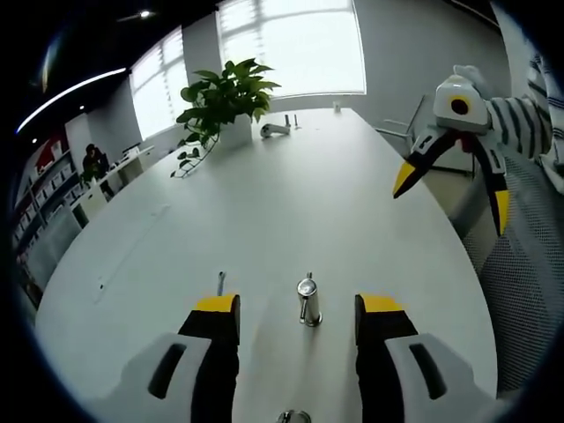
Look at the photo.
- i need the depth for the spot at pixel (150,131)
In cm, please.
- approx. 247.5 cm
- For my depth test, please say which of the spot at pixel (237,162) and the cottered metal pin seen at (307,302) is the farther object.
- the spot at pixel (237,162)
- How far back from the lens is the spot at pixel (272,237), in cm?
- approx. 25.2 cm
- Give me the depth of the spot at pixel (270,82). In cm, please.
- approx. 54.0 cm
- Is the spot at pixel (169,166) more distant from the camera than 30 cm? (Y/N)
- Y
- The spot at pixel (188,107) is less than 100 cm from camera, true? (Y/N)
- N
